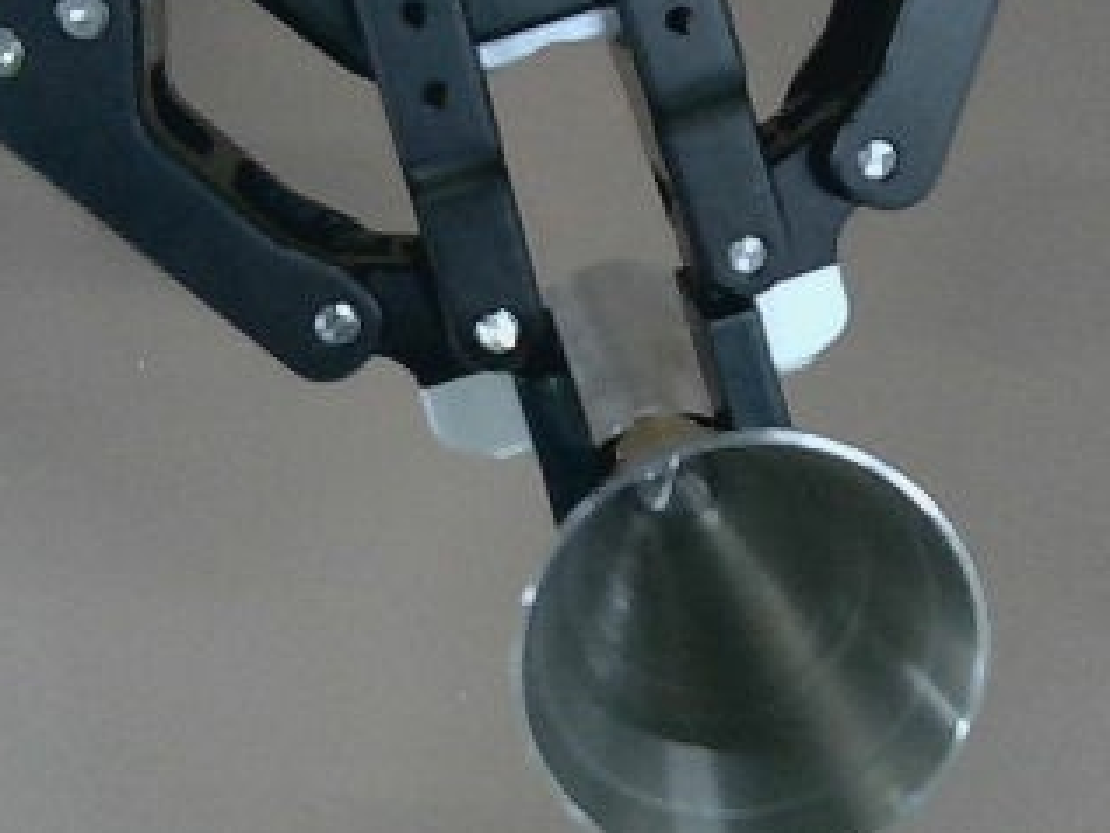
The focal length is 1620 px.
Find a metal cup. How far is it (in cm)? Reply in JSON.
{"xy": [758, 614], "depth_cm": 19.9}
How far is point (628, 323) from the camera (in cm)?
22.4
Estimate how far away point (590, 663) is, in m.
0.185
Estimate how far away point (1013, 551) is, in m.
0.355
